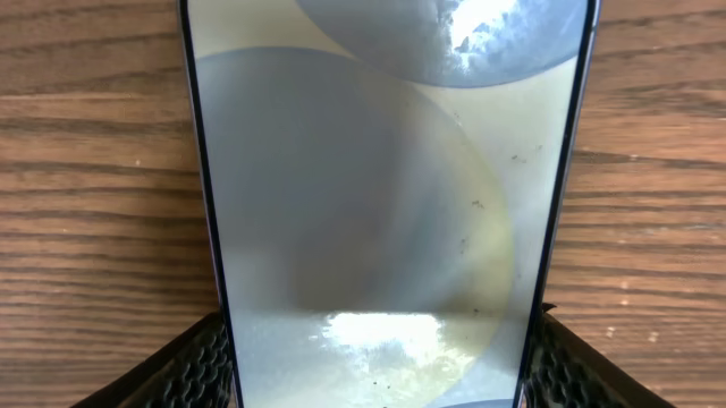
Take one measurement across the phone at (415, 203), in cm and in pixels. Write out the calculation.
True size: about 7.9 cm
Opposite edges: (205, 203), (559, 203)
Size in pixels = 559 - 205 = 354 px
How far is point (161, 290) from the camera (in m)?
0.098
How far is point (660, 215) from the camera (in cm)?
9.1
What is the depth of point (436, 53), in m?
0.070
